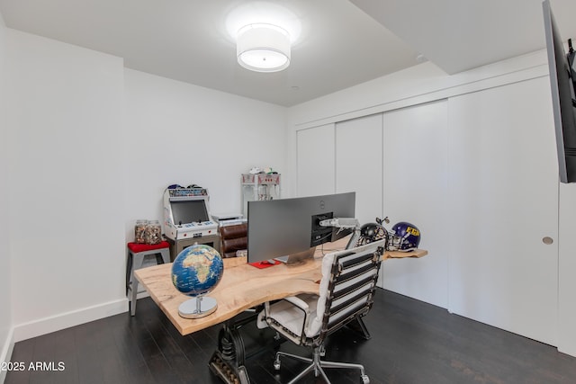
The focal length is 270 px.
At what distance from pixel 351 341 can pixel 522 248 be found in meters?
1.74

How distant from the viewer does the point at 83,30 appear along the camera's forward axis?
2320 mm

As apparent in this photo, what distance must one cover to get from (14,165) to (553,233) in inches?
183

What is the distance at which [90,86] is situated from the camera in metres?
2.66

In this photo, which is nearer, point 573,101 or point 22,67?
point 573,101

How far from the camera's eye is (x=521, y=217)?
7.84ft

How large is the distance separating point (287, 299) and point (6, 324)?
91.1 inches

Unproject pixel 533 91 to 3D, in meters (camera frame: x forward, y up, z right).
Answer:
(2.30, 0.87, 2.12)

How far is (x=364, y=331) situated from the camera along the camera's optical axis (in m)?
2.37

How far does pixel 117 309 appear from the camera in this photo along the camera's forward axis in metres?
2.80

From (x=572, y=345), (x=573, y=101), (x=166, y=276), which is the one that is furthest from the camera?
(x=572, y=345)

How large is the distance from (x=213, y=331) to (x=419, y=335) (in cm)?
188

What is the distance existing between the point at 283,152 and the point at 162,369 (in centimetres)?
354

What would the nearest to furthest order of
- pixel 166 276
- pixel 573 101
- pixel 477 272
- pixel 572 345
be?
1. pixel 573 101
2. pixel 166 276
3. pixel 572 345
4. pixel 477 272

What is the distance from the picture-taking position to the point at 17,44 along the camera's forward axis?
7.66ft

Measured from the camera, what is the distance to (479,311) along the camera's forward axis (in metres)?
2.64

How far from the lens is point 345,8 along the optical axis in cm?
201

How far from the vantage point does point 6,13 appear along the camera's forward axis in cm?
209

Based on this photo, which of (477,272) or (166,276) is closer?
(166,276)

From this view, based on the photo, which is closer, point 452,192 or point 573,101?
point 573,101

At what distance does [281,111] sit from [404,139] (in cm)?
226

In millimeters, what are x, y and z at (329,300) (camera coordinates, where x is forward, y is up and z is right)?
(1509, -617, 237)

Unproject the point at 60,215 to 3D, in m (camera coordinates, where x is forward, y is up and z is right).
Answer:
(2.53, -0.22, -2.16)
